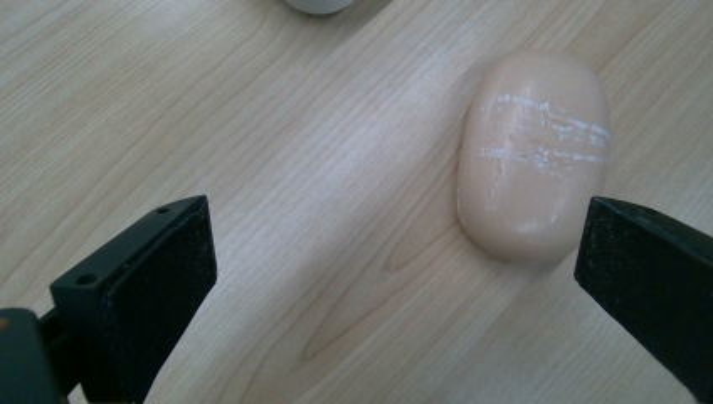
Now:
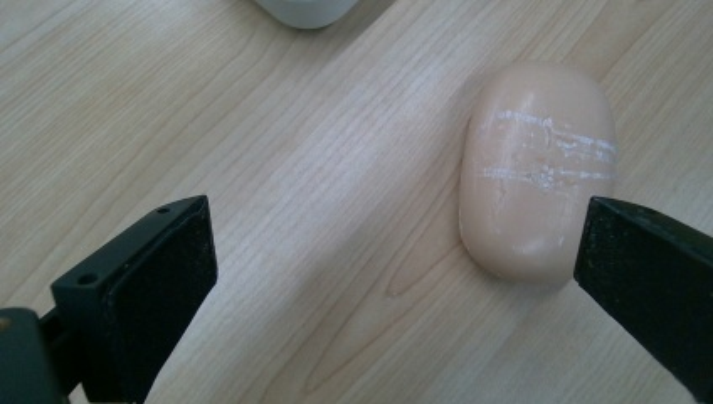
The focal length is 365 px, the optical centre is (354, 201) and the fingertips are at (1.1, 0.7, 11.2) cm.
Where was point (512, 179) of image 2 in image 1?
[509, 159]
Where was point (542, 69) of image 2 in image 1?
[541, 57]
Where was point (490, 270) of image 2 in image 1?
[486, 248]
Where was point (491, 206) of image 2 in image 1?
[488, 184]
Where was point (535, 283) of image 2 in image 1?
[529, 261]
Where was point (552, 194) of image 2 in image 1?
[546, 174]
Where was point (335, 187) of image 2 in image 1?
[339, 166]
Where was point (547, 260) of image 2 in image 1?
[540, 237]
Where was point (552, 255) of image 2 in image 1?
[545, 232]
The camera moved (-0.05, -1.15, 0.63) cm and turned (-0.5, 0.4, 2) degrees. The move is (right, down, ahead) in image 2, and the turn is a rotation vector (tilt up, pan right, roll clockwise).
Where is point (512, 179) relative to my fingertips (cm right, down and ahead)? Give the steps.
Match in image 1: (509, 159)
Lens distortion: small
With the camera's turn undone = (509, 159) rotated by (0.5, -0.4, -2) degrees = (505, 151)
Disparity in y = 151 - 179 = -28 px
Pixels from centre = 151 - 201 = -50 px
Depth = (focal length * move down - pixels from centre * move ahead) / disparity = (365 * (-1.15) - (-50) * 0.63) / (-28) = (-419.75 - (-31.5)) / (-28) = -388.25 / (-28) = 13.9 cm
Right of the camera = (x - centre x) * depth / focal length = (512 - 354) * 13.9 / 365 = 6.0 cm
Down from the camera = (y - centre y) * depth / focal length = (179 - 201) * 13.9 / 365 = -0.8 cm
Offset = (right, down, depth) - fingertips = (6.0, -0.8, 13.9) - (1.1, 0.7, 11.2) = (4.9, -1.5, 2.7) cm
Between the fingers? no
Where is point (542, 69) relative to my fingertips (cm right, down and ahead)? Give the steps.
Match in image 1: (541, 57)
Lens distortion: small
With the camera's turn undone = (541, 57) rotated by (0.5, -0.4, -2) degrees = (533, 47)
Disparity in y = 47 - 69 = -22 px
Pixels from centre = 47 - 201 = -154 px
Depth = (focal length * move down - pixels from centre * move ahead) / disparity = (365 * (-1.15) - (-154) * 0.63) / (-22) = (-419.75 - (-97.02)) / (-22) = -322.73 / (-22) = 14.7 cm
Right of the camera = (x - centre x) * depth / focal length = (542 - 354) * 14.7 / 365 = 7.6 cm
Down from the camera = (y - centre y) * depth / focal length = (69 - 201) * 14.7 / 365 = -5.3 cm
Offset = (right, down, depth) - fingertips = (7.6, -5.3, 14.7) - (1.1, 0.7, 11.2) = (6.5, -6.0, 3.5) cm
Between the fingers? no
